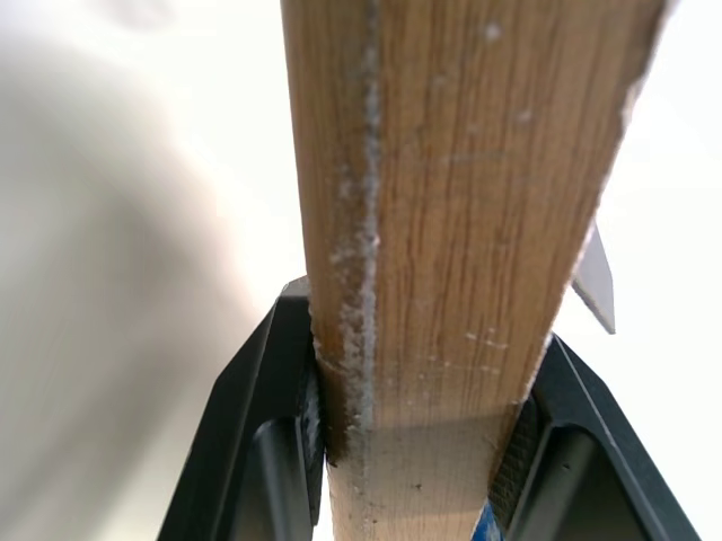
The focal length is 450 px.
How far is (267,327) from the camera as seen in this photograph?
0.228 ft

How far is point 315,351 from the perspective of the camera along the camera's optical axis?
6.1 cm

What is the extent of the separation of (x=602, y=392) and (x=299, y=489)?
45 millimetres

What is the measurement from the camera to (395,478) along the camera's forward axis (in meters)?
0.07

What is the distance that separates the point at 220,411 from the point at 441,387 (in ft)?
0.10

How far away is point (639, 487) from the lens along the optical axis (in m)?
0.05

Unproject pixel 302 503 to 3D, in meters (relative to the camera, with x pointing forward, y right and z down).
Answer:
(0.064, -0.008, 0.034)

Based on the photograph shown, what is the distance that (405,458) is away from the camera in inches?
2.58

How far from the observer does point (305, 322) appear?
0.07 meters

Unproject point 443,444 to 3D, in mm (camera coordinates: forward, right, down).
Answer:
(64, 13, 25)

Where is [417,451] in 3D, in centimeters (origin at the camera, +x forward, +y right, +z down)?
(6.5, 0.9, 2.6)

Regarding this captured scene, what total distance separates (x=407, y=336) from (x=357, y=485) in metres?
0.03

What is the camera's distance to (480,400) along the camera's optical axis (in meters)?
0.06

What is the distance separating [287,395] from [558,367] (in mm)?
39

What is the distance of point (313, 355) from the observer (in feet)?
0.21

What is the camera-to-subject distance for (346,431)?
0.06m

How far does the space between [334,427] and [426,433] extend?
13mm
